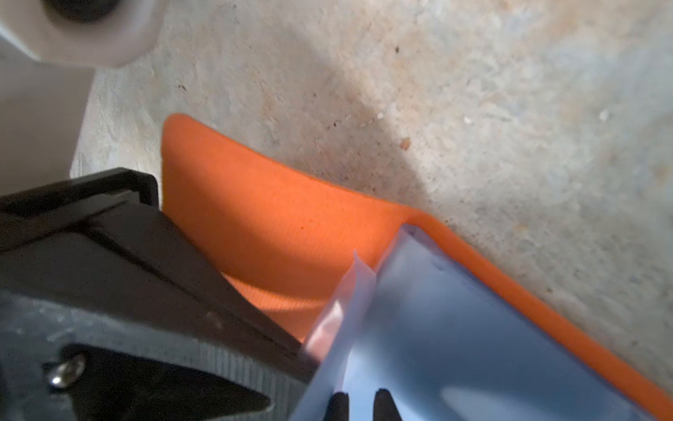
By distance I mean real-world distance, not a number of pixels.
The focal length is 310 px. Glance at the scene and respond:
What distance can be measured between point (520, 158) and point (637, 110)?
0.071ft

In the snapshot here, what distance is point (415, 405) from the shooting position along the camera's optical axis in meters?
0.095

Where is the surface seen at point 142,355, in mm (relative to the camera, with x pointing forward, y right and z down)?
(71, -44, 31)

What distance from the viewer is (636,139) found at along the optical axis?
0.059m

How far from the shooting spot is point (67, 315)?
6.5 cm

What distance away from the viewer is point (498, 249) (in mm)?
79

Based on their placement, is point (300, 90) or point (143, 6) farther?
point (300, 90)

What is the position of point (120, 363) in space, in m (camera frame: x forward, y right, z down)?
(0.090, -0.062, 0.041)

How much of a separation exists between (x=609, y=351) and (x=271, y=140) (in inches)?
5.09

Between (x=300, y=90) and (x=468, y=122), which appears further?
(x=300, y=90)

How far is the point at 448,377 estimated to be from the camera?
3.47 inches

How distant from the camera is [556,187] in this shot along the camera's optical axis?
0.068 m

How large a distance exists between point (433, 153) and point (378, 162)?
0.063 ft

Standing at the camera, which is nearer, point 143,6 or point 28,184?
point 143,6

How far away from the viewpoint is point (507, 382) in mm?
78

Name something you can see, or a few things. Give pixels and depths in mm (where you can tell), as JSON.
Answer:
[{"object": "blue-looking pocket", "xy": [501, 365], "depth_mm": 78}, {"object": "cover", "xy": [283, 231]}]

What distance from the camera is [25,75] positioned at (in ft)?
0.250

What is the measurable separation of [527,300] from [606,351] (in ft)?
0.061
